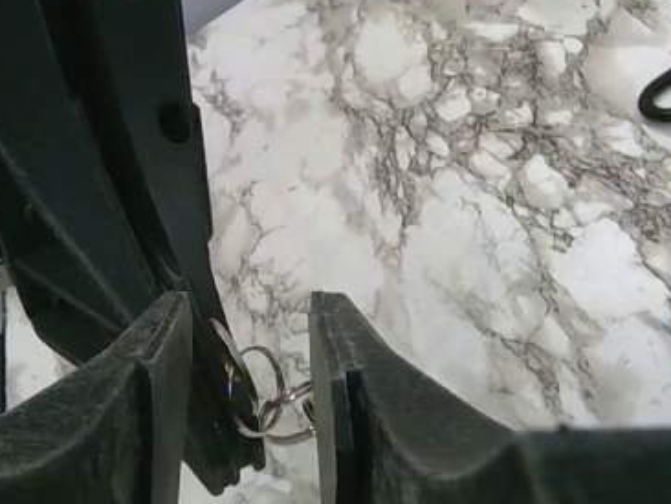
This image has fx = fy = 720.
- does the surface at (2, 17) sit closer to the lens than the surface at (294, 191) does
- yep
- does the surface at (565, 242) sit closer to the lens than the surface at (270, 295) does
- yep
- does the surface at (164, 405) sit closer to the lens than the surface at (631, 180) does
- yep
- How far off is the surface at (305, 54) from whoever took this picture?
- about 0.575 meters
- How far is it from the surface at (294, 191) over to the surface at (305, 54)?
- about 0.150 meters
